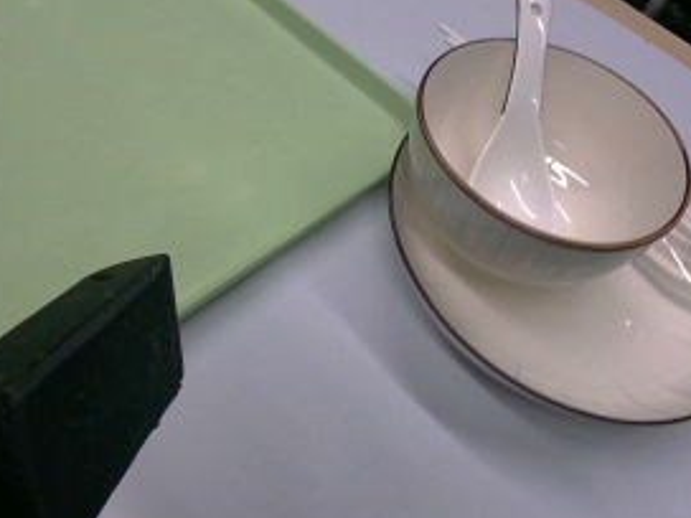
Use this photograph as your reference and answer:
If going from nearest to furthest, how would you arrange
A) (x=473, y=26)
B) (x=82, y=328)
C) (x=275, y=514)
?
(x=82, y=328), (x=275, y=514), (x=473, y=26)

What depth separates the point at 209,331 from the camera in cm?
21.8

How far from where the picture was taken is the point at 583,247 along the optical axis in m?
0.18

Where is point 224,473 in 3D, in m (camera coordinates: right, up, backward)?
(-0.040, -0.072, -0.191)

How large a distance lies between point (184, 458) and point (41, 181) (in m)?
0.13

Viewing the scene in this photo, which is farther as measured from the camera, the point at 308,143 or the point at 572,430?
the point at 308,143

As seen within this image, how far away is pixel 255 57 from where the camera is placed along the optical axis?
0.31 meters

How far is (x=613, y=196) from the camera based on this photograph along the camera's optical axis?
0.784 feet

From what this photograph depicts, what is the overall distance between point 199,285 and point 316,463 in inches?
3.24

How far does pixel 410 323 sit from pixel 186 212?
107mm

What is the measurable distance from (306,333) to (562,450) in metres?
0.11

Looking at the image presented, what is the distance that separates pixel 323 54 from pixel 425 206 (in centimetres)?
14.5

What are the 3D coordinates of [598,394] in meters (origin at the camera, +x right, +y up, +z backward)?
(0.097, -0.052, -0.205)

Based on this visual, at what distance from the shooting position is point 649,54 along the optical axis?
40.0 cm

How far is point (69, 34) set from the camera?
11.58 inches

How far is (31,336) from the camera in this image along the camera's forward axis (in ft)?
0.23

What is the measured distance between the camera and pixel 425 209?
0.24 metres

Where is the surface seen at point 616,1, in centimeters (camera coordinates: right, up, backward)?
(24.1, 23.0, -46.2)

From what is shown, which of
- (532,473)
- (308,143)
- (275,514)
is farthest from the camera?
(308,143)

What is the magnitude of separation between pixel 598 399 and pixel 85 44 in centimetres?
29.5

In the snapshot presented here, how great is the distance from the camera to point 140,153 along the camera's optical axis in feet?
0.85

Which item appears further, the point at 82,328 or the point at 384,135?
the point at 384,135

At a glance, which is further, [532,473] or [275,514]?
[532,473]
